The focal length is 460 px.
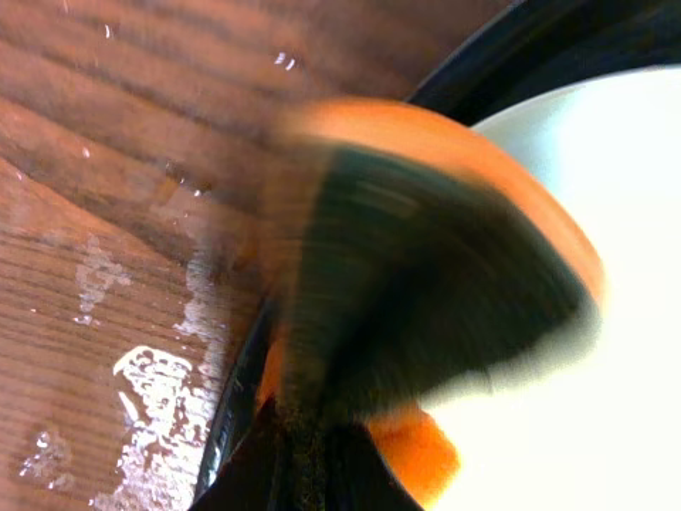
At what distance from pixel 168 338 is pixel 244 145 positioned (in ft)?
0.179

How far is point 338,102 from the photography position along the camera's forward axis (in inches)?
4.59

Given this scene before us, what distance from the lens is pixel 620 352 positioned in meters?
0.137

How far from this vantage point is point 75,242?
114 mm

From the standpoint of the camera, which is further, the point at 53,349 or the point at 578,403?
the point at 578,403

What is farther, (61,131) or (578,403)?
(578,403)

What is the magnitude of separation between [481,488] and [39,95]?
0.160 metres

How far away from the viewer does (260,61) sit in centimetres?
11.4

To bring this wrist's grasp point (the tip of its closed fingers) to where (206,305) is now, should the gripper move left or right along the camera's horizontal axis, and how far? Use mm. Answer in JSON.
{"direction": "left", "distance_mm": 27}

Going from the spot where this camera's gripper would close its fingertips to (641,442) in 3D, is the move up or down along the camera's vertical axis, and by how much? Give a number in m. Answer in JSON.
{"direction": "down", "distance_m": 0.021}

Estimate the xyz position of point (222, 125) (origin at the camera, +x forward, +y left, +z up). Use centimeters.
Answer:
(11.5, 3.0, 3.3)

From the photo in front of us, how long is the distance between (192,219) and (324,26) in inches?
2.32

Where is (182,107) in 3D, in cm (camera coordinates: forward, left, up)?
(11.3, 4.0, 3.7)

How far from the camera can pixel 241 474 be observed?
6.1cm

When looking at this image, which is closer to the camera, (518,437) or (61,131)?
(61,131)

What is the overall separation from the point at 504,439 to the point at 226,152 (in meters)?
0.110

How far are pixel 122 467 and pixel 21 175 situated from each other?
82mm

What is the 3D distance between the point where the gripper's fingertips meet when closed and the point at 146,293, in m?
0.054

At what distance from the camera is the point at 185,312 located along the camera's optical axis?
0.119m

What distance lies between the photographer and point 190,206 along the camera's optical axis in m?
0.116

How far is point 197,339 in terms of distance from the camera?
4.73 inches

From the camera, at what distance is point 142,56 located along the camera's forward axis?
0.110 meters

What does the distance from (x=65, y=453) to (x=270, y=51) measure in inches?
4.72

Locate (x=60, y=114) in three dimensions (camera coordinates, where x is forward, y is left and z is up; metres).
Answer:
(0.110, 0.070, 0.035)

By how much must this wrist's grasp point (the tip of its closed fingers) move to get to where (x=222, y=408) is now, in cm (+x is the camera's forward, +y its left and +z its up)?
(2.7, 2.4, -0.7)
